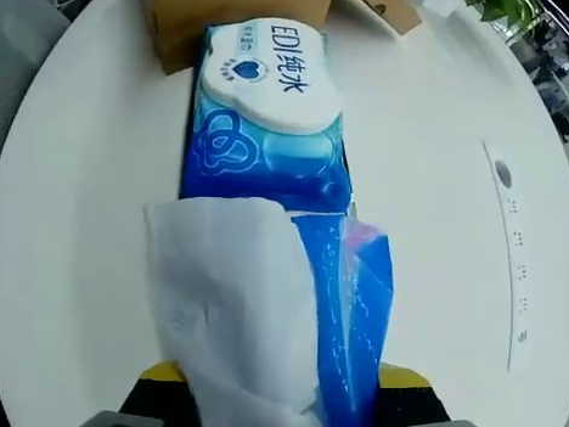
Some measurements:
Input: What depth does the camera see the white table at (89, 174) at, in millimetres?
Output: 152 mm
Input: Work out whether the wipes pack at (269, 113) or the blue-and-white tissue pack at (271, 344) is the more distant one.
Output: the wipes pack
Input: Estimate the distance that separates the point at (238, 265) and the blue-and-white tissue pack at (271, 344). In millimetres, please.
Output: 24 mm
